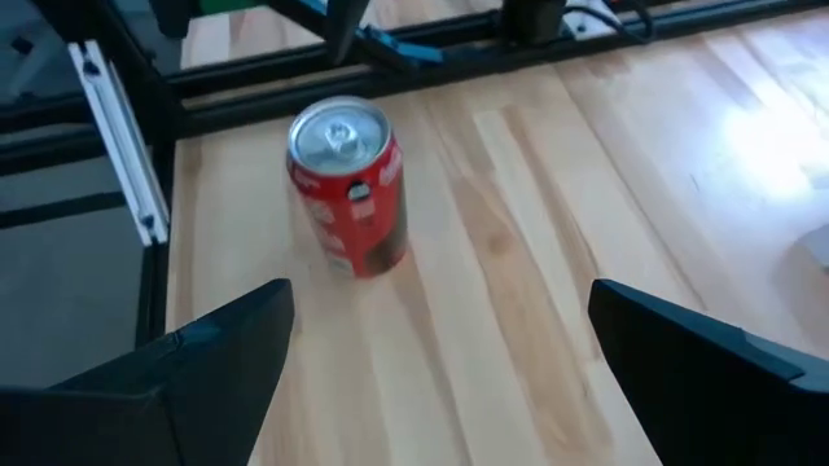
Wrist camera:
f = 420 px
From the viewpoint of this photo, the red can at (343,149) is 0.220 m away.
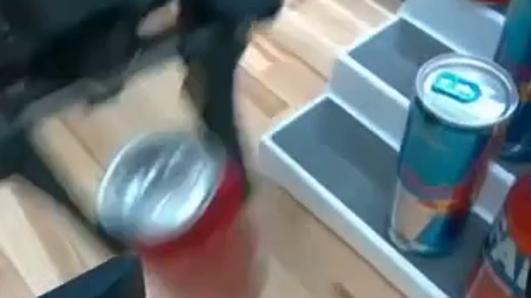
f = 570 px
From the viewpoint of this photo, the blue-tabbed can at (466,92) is 0.285 m away.
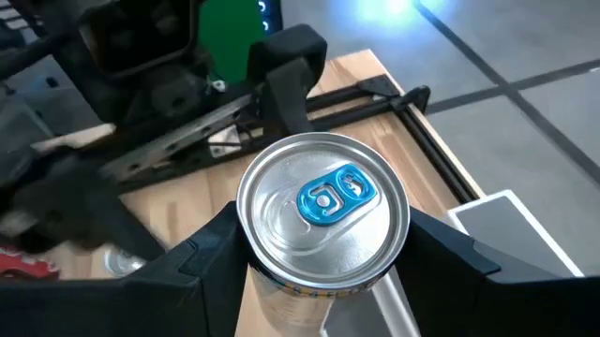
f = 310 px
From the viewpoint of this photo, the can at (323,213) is 0.091 m away.
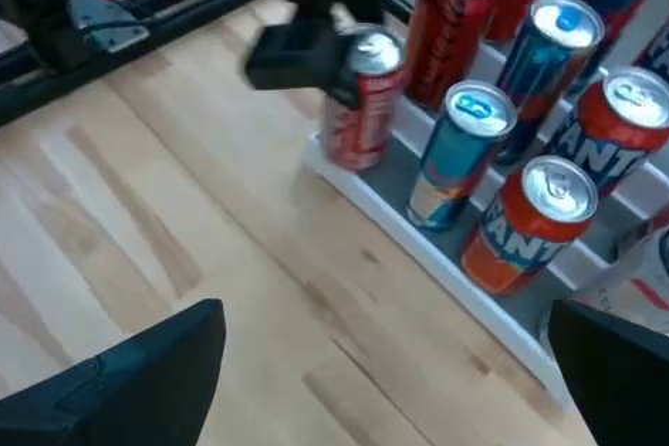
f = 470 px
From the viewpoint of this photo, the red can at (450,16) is 0.361 m away.
